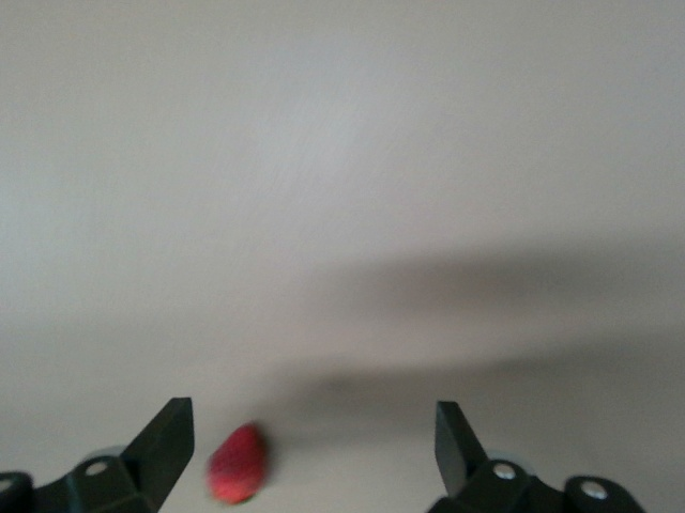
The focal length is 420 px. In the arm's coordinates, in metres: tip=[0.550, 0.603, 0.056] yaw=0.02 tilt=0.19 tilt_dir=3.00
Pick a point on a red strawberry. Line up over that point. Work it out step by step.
Red strawberry: at (237, 470)
Going straight down, the gripper lands at: (344, 360)
Offset right in the image ≈ -0.055 m
Offset up in the image ≈ -0.058 m
Image right, in the arm's axes = (cos(yaw), sin(yaw)) = (cos(0.02), sin(0.02)) = (1.000, 0.020)
Image up, in the arm's axes = (-sin(yaw), cos(yaw)) = (-0.020, 1.000)
Move = offset right · image right + offset up · image up = -0.055 · (1.000, 0.020) + (-0.058) · (-0.020, 1.000) = (-0.054, -0.059) m
Goal = tip + move = (0.550, 0.603) + (-0.054, -0.059) = (0.496, 0.544) m
Distance to move = √((-0.054)² + (-0.059)²) = 0.080 m
Lined up before the move (within 0.02 m)? 0.080 ≥ 0.02, so no
